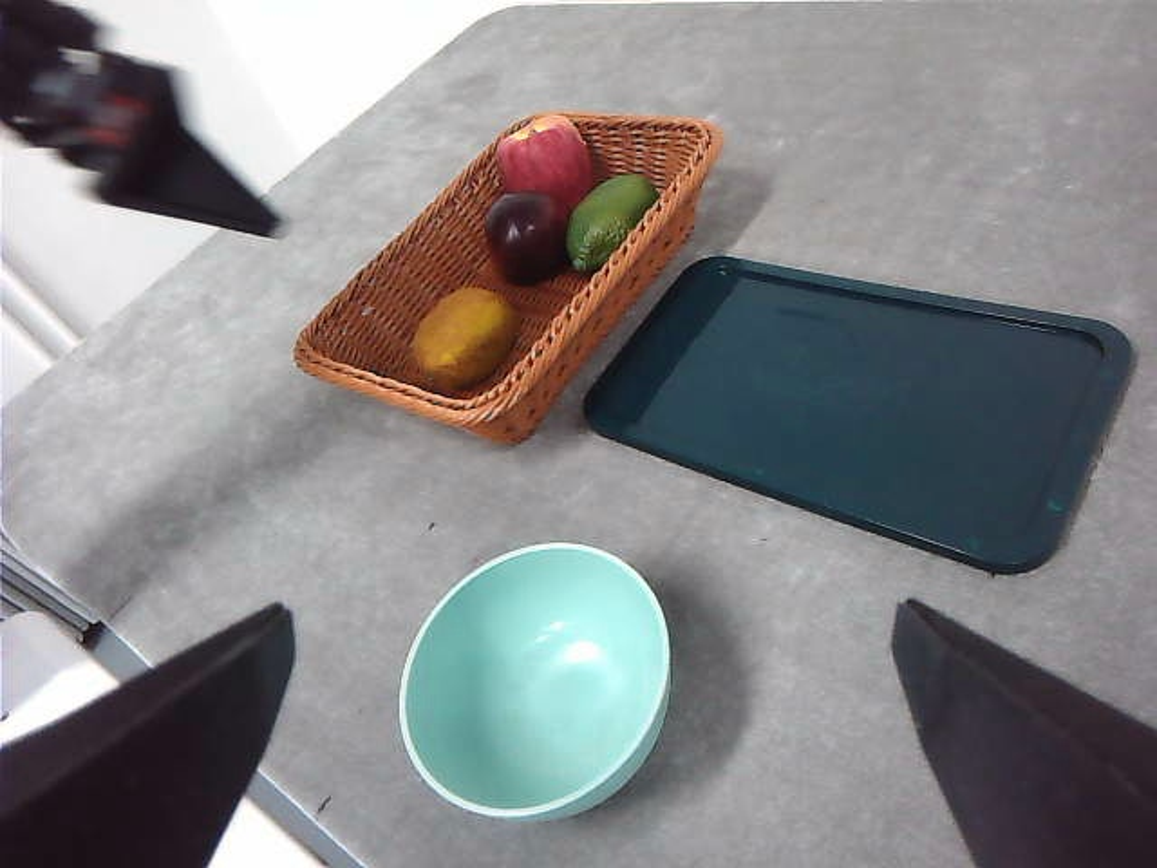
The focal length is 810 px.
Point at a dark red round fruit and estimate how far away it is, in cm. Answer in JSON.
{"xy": [525, 232], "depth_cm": 55.2}
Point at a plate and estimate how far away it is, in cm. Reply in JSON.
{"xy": [870, 405], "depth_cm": 44.4}
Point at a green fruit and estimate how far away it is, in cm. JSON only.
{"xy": [610, 217], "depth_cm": 53.5}
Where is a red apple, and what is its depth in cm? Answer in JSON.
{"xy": [543, 158], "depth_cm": 58.2}
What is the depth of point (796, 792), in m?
0.33
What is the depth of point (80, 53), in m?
0.35
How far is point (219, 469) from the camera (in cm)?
57.4
